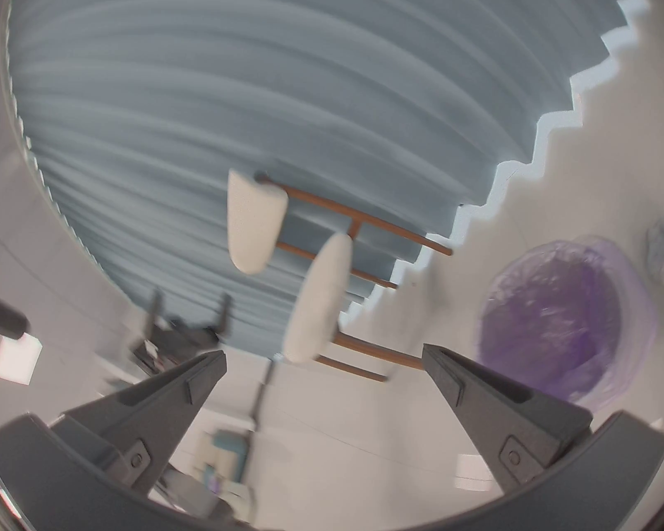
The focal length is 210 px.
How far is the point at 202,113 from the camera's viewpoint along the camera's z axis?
1.638ft

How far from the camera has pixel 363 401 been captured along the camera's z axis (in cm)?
89.9

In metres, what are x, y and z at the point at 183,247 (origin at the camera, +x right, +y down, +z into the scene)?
(-0.838, -0.090, 1.059)

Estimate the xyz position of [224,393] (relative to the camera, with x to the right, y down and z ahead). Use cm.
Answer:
(-182.5, 225.2, 318.3)

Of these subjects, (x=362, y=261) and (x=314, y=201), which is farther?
(x=362, y=261)

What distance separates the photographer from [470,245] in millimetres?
663

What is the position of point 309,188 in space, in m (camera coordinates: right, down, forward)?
(-0.075, -0.252, 0.676)

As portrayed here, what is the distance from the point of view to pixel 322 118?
47.2 cm

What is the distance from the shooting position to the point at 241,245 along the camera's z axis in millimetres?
752

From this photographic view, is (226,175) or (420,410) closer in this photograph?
(420,410)

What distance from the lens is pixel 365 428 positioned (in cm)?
79.4

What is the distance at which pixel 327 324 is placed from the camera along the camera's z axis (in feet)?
1.373

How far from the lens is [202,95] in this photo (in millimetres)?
480

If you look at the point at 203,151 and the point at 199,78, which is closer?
the point at 199,78

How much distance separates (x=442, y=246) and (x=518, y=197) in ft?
1.015

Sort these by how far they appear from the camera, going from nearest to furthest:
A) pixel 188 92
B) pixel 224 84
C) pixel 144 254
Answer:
1. pixel 224 84
2. pixel 188 92
3. pixel 144 254

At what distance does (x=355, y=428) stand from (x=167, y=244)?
1.405 metres

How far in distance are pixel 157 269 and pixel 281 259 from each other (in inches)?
47.77

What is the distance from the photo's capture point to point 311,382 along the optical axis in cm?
161.2

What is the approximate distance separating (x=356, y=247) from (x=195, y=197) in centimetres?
74.6

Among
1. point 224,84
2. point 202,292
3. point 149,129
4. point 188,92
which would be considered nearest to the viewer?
point 224,84

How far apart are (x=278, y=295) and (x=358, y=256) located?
66.1 centimetres

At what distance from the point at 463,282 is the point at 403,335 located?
32.8cm
